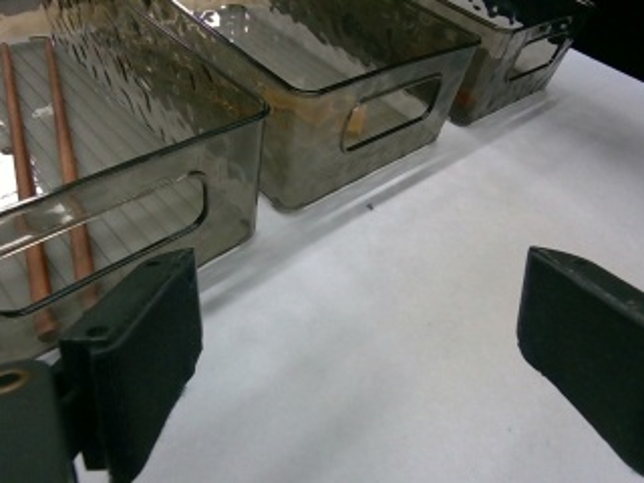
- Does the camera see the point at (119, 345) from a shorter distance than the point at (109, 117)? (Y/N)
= Y
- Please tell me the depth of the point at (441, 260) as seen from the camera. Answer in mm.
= 244
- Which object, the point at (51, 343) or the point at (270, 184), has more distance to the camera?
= point at (270, 184)
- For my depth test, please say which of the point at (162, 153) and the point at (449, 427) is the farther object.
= point at (449, 427)
